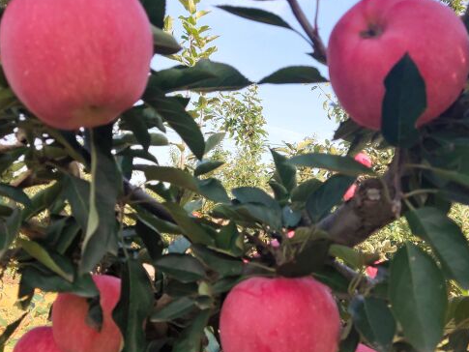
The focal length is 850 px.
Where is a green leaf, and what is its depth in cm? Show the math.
Position in the image: (101, 200)
Opposite edges: (89, 272), (108, 125)
Size in the image = sqrt((108 - 89)^2 + (272 - 125)^2) = 148 px
True size: about 8.4 cm
Distance = focal length * true size / size in the image = 850 * 8.4 / 148 = 48.2 cm
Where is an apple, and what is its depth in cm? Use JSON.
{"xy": [76, 47], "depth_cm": 45.0}
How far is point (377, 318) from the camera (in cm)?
49.1
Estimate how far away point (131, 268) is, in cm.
56.4
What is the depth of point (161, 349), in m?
0.628
